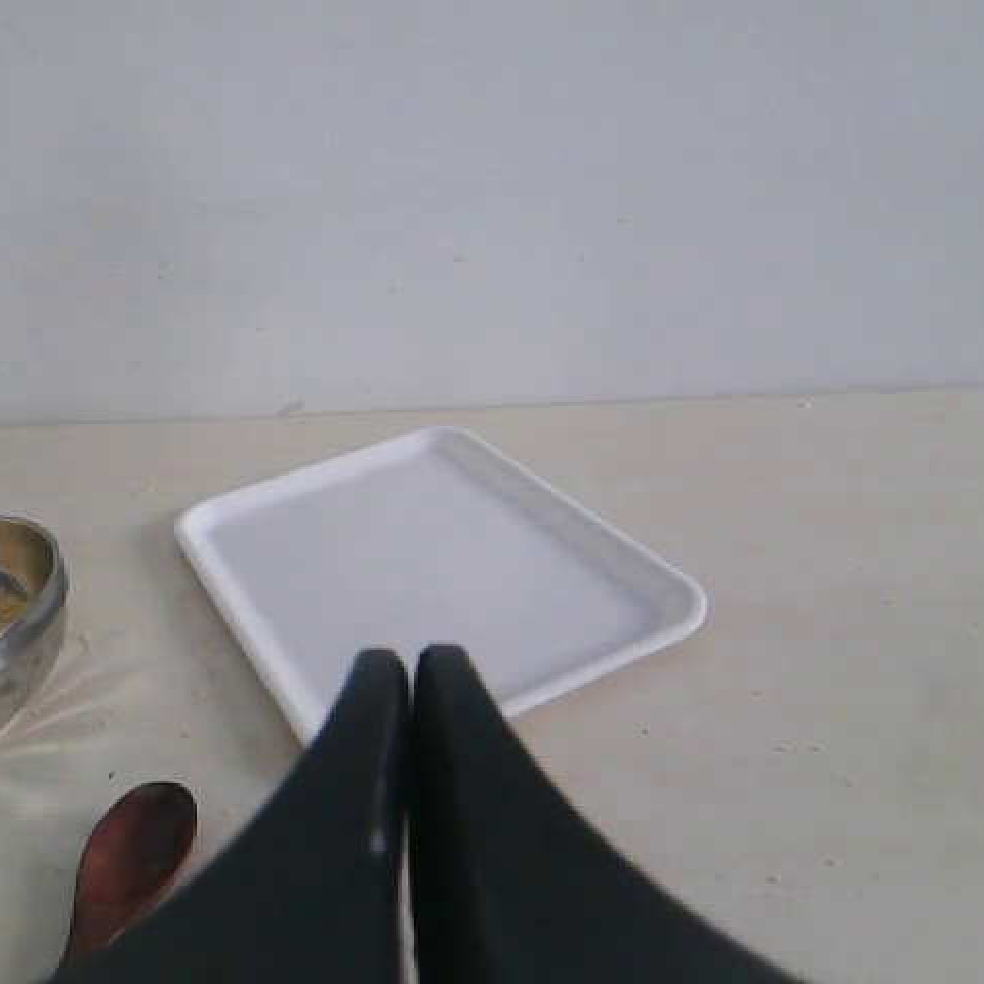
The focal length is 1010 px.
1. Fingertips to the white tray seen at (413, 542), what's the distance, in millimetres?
About 432 millimetres
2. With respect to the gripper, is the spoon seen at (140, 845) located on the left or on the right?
Left
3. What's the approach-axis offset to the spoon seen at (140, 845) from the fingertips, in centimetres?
About 20.1 centimetres
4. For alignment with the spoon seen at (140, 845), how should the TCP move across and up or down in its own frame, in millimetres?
Left: 99 millimetres / down: 197 millimetres
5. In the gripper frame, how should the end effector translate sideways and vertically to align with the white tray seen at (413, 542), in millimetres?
Right: 4 millimetres / down: 169 millimetres
